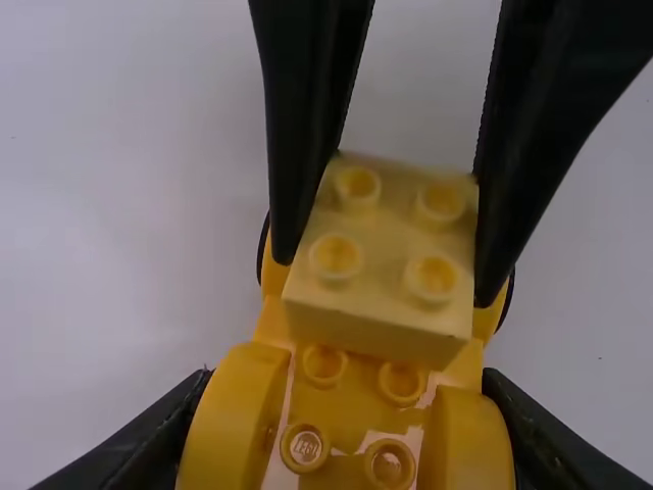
Operator: How far do you reckon the surface at (x=96, y=406) is from the block seen at (x=384, y=240)?
a) 225mm b) 82mm c) 136mm d) 373mm
Robot: b) 82mm
Operator: Distance of the surface at (x=542, y=432) from the lens?
a) 141mm b) 64mm c) 95mm d) 210mm
Robot: b) 64mm
Operator: Depth of the surface at (x=411, y=227) from the viewer?
a) 79mm b) 54mm
Robot: a) 79mm
Operator: Say the depth of the block seen at (x=384, y=240).
a) 77mm b) 44mm
Robot: a) 77mm
